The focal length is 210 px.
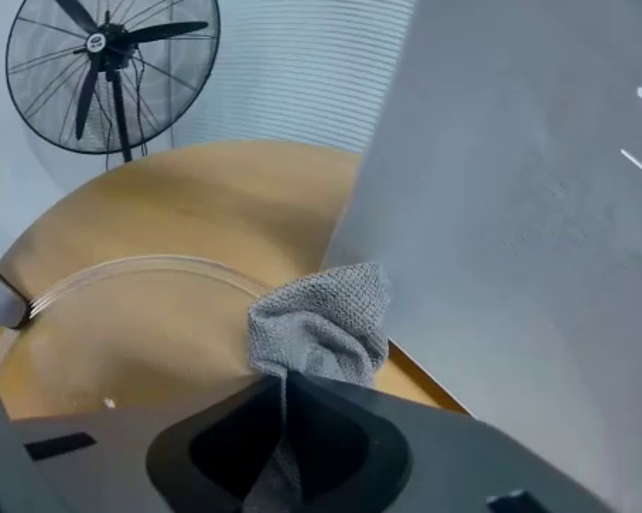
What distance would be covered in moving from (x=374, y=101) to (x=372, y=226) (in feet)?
2.343

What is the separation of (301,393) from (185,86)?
90.1cm

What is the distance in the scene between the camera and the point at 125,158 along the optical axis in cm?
60.4

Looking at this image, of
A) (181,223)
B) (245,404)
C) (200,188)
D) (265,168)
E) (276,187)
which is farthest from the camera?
(265,168)

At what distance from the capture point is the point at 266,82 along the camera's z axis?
671mm

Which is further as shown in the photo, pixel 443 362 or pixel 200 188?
pixel 200 188

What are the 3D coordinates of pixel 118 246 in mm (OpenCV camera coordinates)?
(-187, -12, 146)

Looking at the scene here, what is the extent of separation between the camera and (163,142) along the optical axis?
0.827m

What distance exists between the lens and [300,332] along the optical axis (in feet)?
0.327

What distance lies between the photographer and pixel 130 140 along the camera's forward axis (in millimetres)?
571

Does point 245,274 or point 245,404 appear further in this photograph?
point 245,274

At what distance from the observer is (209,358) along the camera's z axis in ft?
0.331

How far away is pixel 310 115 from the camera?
2.306ft

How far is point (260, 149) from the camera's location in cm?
44.9

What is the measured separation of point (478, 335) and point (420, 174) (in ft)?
0.264

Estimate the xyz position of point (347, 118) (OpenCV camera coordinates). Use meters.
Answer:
(0.101, -0.472, 0.673)

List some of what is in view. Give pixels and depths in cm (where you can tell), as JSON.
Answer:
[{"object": "plate", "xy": [129, 320], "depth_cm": 9.9}, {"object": "grey cloth", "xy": [318, 322], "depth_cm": 10.2}, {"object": "microwave", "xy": [552, 192]}]

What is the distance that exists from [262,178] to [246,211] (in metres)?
0.107
